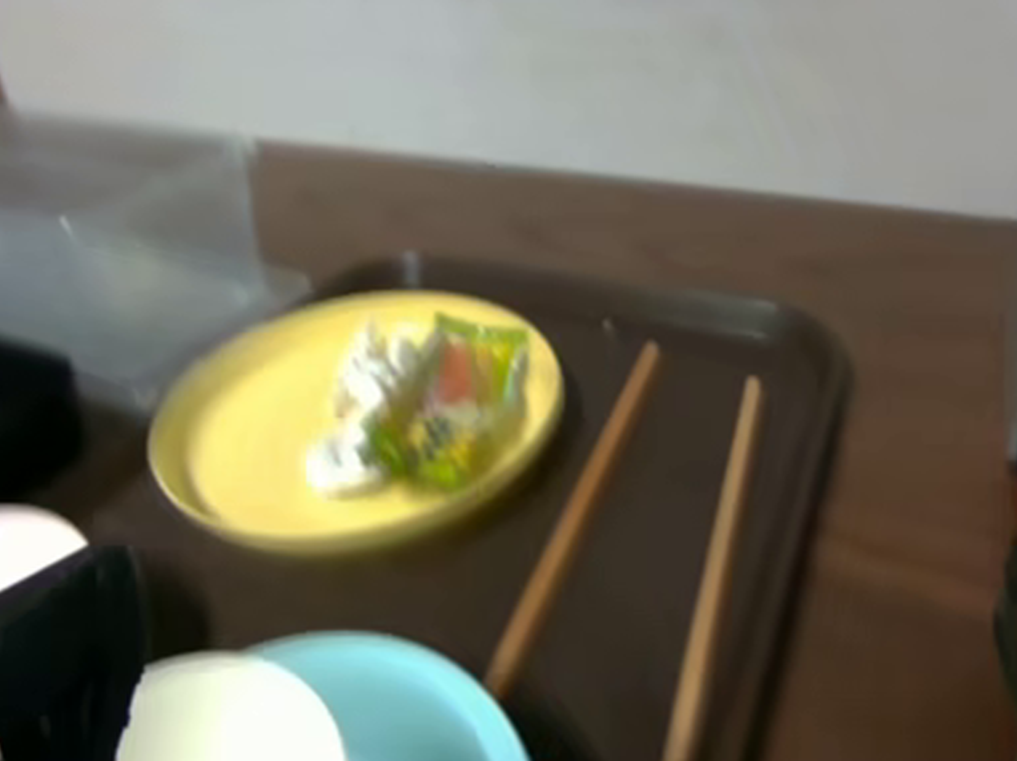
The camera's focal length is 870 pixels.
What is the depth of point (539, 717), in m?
0.271
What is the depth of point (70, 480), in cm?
39.1
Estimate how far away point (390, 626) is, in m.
0.306
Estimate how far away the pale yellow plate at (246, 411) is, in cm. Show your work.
Actual size ≈ 18.4 cm
Opposite edges: (150, 464), (560, 382)
Size in pixels = √((560 − 150)² + (464 − 382)²) = 418 px
Distance = focal length × actual size / size in pixels = 870 × 18.4 / 418 = 38.3 cm
